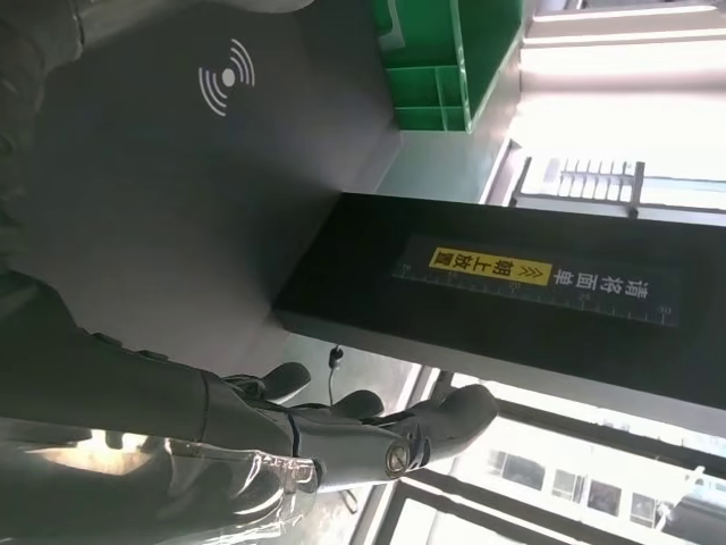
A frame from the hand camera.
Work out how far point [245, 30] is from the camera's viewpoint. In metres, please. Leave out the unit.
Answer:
0.346
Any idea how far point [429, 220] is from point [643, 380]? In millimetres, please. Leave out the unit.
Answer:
204
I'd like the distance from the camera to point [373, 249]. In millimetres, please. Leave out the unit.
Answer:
418
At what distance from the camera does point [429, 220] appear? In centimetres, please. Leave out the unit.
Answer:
42.0
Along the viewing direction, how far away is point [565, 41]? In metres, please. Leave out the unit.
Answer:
3.626
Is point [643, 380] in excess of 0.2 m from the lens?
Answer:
Yes
